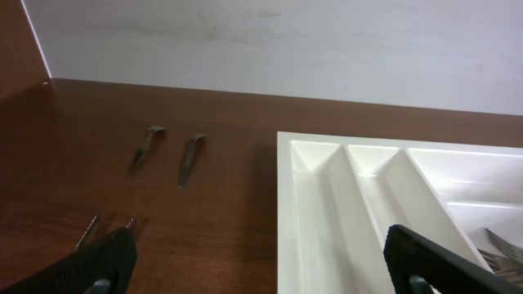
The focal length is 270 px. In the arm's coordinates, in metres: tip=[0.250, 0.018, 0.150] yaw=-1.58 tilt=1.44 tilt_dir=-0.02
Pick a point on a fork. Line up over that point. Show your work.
Fork: pixel (509, 249)
Spot straight below the gripper: below the image
Gap right in the image ≈ 0.279 m
Gap up in the image ≈ 0.117 m
Image right, in the arm's axes = (cos(yaw), sin(yaw)) = (cos(-1.58), sin(-1.58)) = (-0.009, -1.000)
Image up, in the arm's axes = (-sin(yaw), cos(yaw)) = (1.000, -0.009)
Move = gap right × image right + gap up × image up = 0.279 × (-0.009, -1.000) + 0.117 × (1.000, -0.009) = (0.114, -0.280) m
Target = tip + move = (0.250, 0.018) + (0.114, -0.280) = (0.364, -0.262) m
Length of the move = √(0.114² + (-0.280)²) = 0.302 m
Already lined up (within 0.02 m)? 0.302 ≥ 0.02, so no
